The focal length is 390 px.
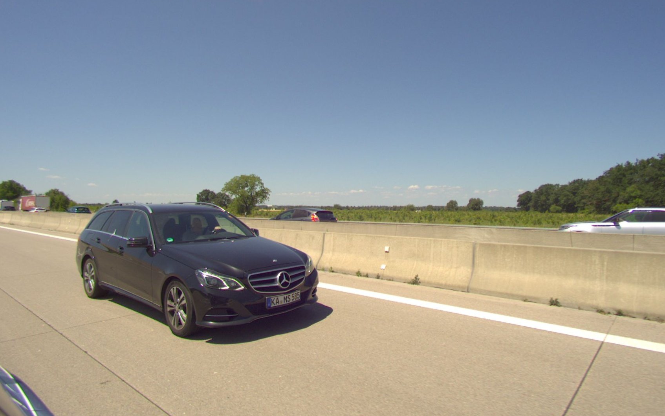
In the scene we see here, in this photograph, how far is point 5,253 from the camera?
1252 centimetres

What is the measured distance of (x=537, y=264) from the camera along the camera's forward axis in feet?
19.7

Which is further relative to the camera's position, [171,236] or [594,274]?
[171,236]

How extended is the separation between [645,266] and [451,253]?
8.75 feet

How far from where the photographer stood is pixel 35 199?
257ft

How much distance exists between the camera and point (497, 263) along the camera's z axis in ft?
20.7

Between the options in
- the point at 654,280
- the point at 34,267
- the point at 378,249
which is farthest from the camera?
the point at 34,267

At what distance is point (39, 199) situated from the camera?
7822cm

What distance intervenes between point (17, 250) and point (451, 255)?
47.0 ft

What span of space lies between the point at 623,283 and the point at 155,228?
8128 millimetres

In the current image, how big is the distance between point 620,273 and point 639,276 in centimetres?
20

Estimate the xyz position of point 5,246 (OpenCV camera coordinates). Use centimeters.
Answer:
(-1231, 140, 1484)

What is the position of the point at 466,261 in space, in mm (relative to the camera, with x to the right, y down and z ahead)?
(2298, 881, 6719)

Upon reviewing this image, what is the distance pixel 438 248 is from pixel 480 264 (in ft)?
2.72

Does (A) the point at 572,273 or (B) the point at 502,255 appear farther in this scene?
(B) the point at 502,255

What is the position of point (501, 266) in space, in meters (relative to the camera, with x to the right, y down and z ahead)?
(2.72, 0.92, 6.31)

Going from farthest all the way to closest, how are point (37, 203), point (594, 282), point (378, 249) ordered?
point (37, 203)
point (378, 249)
point (594, 282)

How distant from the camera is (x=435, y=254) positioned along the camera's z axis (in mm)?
7110

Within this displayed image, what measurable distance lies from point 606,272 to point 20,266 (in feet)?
40.6

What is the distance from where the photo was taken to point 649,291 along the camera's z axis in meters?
5.11

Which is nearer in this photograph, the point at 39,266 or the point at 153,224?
the point at 153,224

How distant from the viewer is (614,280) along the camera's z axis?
5345 mm

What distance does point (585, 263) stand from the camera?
558 centimetres
